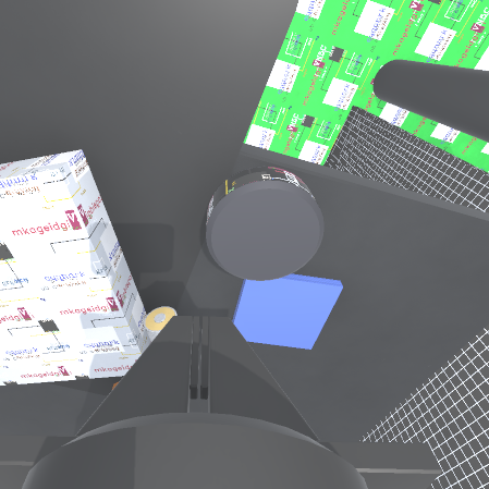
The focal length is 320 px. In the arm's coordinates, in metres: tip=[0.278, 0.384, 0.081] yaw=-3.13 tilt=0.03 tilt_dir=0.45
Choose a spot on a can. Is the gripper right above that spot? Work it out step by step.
Can: at (264, 224)
Going straight down, the gripper lands at: (210, 171)
Gap right in the image: about 0.039 m
Gap up in the image: about -0.024 m
Image right, in the arm's axes = (cos(yaw), sin(yaw)) = (cos(-3.13), sin(-3.13)) = (-1.000, -0.012)
Image up, in the arm's axes = (-sin(yaw), cos(yaw)) = (0.012, -1.000)
Move = gap right * image right + gap up * image up = 0.039 * (-1.000, -0.012) + (-0.024) * (0.012, -1.000) = (-0.039, 0.024) m
Goal = tip + move = (0.278, 0.384) + (-0.039, 0.024) = (0.239, 0.408) m
Length of the move = sqrt((-0.039)^2 + 0.024^2) = 0.046 m
Lined up (within 0.02 m)? 0.046 >= 0.02, so no
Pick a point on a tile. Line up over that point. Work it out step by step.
Tile: at (285, 309)
Going straight down, the gripper lands at: (210, 171)
Gap right in the image: about 0.076 m
Gap up in the image: about -0.132 m
Image right, in the arm's axes = (cos(yaw), sin(yaw)) = (cos(-3.13), sin(-3.13)) = (-1.000, -0.012)
Image up, in the arm's axes = (-sin(yaw), cos(yaw)) = (0.012, -1.000)
Move = gap right * image right + gap up * image up = 0.076 * (-1.000, -0.012) + (-0.132) * (0.012, -1.000) = (-0.078, 0.131) m
Goal = tip + move = (0.278, 0.384) + (-0.078, 0.131) = (0.200, 0.515) m
Length of the move = sqrt((-0.078)^2 + 0.131^2) = 0.152 m
Lined up to begin with (within 0.02 m)? 0.152 >= 0.02, so no
